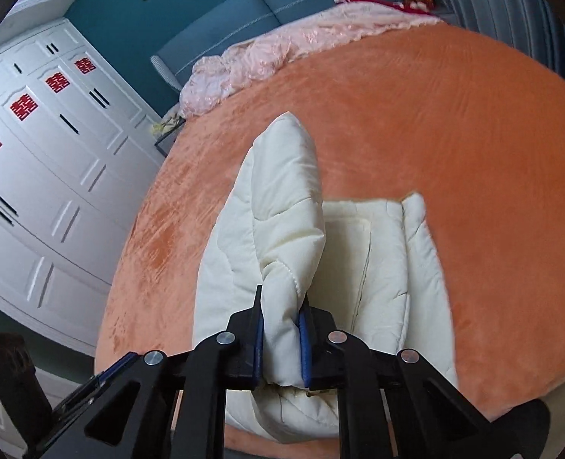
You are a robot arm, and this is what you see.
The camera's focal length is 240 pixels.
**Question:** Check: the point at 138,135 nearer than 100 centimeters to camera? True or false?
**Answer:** false

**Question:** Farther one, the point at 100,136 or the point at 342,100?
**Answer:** point at 100,136

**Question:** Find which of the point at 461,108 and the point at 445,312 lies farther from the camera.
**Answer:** point at 461,108

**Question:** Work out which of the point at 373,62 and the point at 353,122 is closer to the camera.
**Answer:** point at 353,122

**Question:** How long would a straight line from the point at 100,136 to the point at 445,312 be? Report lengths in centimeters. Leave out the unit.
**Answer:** 205.1

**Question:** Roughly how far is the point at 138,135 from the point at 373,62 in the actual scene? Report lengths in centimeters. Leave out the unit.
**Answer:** 190.8

